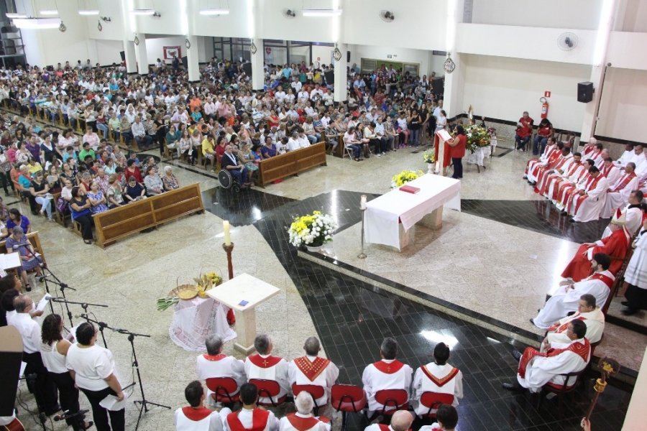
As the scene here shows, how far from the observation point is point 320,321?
23.0 ft

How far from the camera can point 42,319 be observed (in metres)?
7.05

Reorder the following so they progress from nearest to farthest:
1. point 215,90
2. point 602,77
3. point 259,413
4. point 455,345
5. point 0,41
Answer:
point 259,413
point 455,345
point 602,77
point 215,90
point 0,41

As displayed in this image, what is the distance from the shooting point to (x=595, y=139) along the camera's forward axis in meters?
12.7

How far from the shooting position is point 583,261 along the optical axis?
7.27 m

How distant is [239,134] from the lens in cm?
1244

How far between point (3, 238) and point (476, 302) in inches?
285

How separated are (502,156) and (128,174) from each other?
9477 millimetres

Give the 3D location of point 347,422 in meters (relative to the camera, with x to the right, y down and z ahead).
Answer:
(0.24, 2.06, 5.26)

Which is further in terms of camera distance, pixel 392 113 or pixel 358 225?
pixel 392 113

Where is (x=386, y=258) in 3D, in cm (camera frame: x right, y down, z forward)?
(100, 69, 841)

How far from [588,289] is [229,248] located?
4.27 m

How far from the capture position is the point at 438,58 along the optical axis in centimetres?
2136

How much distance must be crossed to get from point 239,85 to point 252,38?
80.7 inches

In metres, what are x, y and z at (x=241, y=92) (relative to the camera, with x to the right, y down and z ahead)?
(-2.91, -4.40, 18.88)

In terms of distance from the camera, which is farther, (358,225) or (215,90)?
(215,90)

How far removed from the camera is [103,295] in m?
7.68

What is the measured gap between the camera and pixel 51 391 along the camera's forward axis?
536cm

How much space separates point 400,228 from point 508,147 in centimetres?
809

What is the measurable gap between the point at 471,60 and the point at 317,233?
10248mm

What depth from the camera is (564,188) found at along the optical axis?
10383mm

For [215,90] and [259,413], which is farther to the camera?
[215,90]

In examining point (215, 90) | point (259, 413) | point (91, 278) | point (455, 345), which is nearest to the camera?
point (259, 413)
